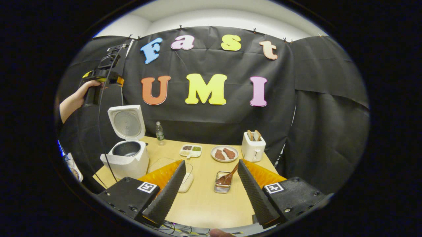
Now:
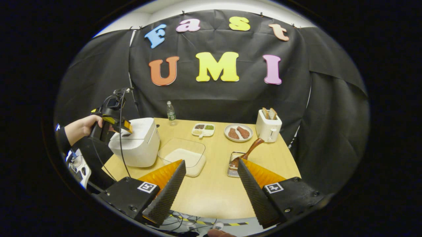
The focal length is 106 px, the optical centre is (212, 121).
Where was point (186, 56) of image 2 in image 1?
[177, 77]
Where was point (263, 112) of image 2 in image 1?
[248, 134]
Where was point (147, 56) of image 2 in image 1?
[141, 72]
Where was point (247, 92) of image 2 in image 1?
[233, 114]
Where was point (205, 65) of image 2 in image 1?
[195, 88]
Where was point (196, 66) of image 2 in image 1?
[186, 88]
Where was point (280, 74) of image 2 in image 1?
[265, 95]
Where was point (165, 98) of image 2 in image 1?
[154, 118]
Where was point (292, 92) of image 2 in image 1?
[277, 113]
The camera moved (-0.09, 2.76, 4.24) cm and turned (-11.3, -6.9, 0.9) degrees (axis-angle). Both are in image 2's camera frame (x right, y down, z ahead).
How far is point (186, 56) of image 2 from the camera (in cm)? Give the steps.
Match in image 1: (177, 77)
Lens distortion: too large to triangulate
Estimated depth ≈ 72.4 cm
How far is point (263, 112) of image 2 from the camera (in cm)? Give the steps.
Match in image 1: (248, 134)
Lens distortion: too large to triangulate
Estimated depth ≈ 65.6 cm
